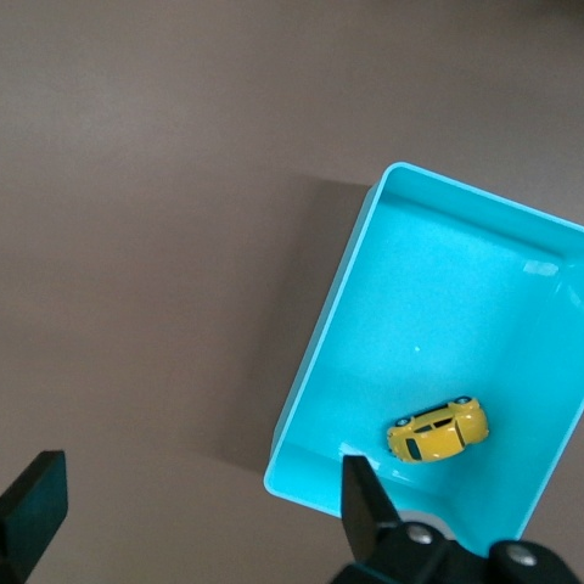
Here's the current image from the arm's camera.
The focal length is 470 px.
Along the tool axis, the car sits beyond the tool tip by three hundred nine millimetres.
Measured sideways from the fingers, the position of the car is two hundred fifteen millimetres to the right.
